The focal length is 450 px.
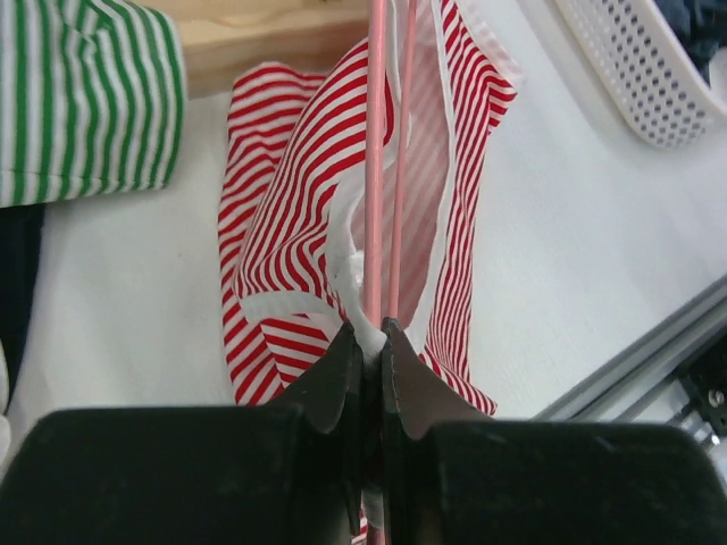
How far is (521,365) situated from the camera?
342mm

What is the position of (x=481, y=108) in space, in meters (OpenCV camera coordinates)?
(0.075, -0.110, 0.296)

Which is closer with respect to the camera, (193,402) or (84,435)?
(84,435)

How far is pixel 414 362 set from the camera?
10.3 cm

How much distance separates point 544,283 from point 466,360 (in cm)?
10.7

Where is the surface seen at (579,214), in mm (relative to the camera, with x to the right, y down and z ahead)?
(193, -54, 404)

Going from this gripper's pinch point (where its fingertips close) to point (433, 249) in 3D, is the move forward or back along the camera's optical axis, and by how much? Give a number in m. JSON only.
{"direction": "forward", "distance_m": 0.097}

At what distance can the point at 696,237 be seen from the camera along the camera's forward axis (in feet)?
1.48

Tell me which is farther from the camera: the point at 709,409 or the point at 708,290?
the point at 708,290

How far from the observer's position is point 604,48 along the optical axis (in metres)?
0.44

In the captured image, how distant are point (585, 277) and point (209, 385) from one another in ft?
1.04

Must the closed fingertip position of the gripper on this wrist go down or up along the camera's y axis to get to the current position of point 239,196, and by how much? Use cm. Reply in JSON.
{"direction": "up", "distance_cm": 6.8}

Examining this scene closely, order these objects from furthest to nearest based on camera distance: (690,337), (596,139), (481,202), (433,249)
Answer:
(596,139) > (690,337) > (481,202) > (433,249)

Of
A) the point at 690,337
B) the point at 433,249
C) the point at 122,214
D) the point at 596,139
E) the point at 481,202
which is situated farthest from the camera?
the point at 596,139

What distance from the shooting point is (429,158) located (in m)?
0.26

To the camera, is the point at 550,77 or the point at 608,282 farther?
the point at 550,77

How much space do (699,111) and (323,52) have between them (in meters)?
0.33

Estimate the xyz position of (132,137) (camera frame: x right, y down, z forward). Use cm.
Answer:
(-13.0, -7.4, 24.1)

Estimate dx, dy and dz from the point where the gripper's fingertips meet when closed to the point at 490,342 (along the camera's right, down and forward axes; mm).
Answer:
(91, 33, 188)

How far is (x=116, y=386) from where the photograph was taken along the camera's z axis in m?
0.25

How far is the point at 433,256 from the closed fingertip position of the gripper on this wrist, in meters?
0.11

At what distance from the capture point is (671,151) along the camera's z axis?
0.47 meters

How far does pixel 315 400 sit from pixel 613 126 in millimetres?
487

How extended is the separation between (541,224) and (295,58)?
0.792ft

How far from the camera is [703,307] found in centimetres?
42.8

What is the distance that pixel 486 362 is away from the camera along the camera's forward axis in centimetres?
33.2

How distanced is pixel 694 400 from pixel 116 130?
48.5cm
